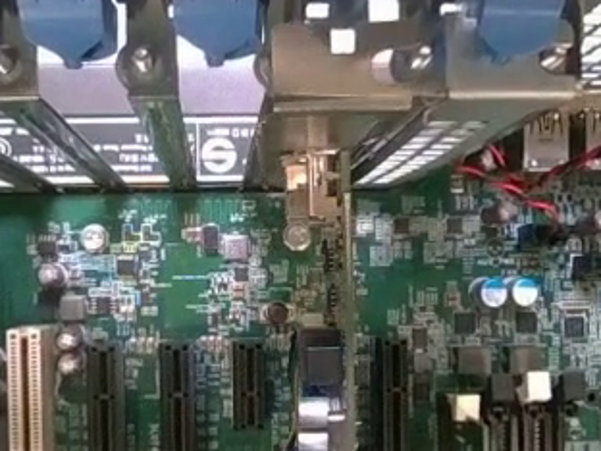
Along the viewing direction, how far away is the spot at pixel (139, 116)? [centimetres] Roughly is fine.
It's 13 cm away.

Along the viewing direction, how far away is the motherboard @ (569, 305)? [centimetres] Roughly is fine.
It's 23 cm away.

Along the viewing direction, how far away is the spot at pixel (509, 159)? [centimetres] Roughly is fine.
It's 22 cm away.

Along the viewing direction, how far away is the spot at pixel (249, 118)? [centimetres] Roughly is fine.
It's 13 cm away.

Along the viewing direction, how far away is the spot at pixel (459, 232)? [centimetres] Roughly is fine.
It's 23 cm away.

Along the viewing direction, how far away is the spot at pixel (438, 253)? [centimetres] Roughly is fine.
It's 23 cm away.

